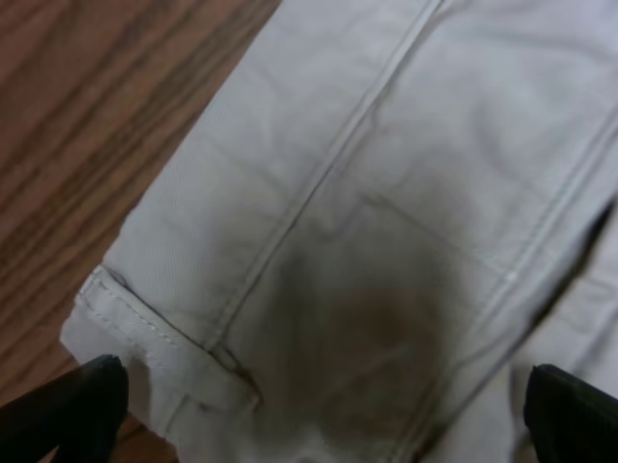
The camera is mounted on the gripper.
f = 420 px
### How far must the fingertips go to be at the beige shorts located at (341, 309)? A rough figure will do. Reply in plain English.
Looks like 4 cm.

